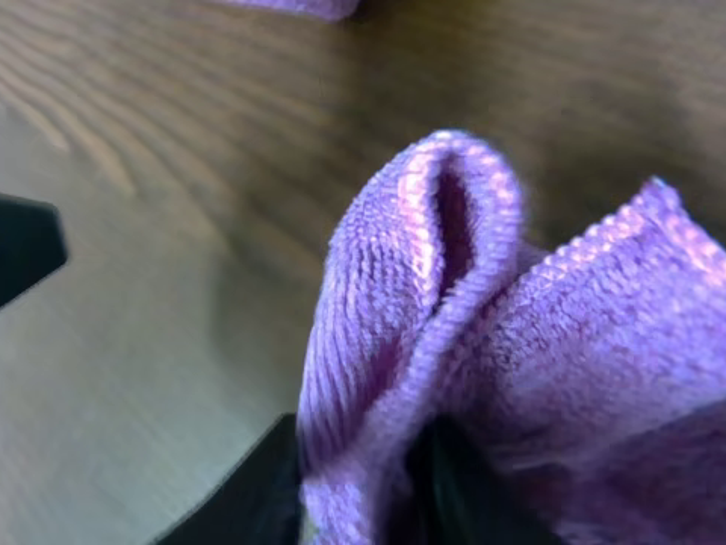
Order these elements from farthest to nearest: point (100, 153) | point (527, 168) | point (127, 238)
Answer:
point (100, 153)
point (127, 238)
point (527, 168)

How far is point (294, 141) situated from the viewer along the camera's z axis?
0.637 feet

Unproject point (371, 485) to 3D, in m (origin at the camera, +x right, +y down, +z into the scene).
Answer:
(0.001, 0.038, 0.087)

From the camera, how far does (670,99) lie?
0.14 m

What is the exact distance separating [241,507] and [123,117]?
9.23 inches

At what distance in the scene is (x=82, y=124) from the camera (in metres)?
0.25

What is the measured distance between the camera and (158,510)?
184 millimetres

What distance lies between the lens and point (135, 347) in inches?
8.10

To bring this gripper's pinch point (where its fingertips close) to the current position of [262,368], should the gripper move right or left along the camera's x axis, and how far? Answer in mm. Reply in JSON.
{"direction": "left", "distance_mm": 36}

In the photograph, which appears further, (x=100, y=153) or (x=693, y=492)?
(x=100, y=153)

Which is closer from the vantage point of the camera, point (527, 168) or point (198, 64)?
point (527, 168)

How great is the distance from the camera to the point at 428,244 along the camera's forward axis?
0.10 meters

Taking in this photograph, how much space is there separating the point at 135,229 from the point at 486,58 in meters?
0.16

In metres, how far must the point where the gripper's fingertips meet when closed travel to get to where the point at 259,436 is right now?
0.09

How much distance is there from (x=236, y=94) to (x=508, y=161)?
123mm

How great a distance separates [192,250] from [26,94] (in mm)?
175

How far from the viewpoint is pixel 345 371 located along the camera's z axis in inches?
3.60

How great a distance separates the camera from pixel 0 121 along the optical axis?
286mm

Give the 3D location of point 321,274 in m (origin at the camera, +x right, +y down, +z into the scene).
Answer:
(-0.015, 0.001, 0.176)

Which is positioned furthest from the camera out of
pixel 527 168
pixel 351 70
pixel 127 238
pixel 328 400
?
pixel 127 238

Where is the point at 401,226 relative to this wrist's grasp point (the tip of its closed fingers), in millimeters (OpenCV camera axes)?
(8, -43, 1)

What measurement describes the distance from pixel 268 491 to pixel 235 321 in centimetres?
13.0

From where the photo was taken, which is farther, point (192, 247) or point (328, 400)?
point (192, 247)

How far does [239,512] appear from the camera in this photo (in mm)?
58

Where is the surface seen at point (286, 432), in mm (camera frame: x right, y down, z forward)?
(-13, 26, 81)

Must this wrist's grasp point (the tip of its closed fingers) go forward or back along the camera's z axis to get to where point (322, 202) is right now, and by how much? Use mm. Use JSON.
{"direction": "forward", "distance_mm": 87}

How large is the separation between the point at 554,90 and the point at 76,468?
236mm
